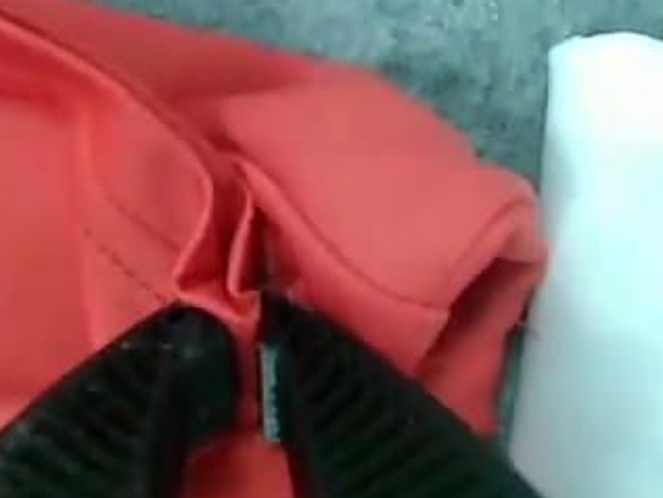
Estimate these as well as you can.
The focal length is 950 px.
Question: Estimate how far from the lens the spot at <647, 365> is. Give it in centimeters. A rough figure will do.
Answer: 12 centimeters

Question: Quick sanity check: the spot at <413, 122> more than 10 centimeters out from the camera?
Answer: yep

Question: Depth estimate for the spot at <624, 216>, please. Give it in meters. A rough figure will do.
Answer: 0.12 meters

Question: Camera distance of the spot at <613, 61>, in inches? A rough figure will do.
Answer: 5 inches

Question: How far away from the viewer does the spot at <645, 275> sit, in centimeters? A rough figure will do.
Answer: 12 centimeters

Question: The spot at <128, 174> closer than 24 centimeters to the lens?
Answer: yep

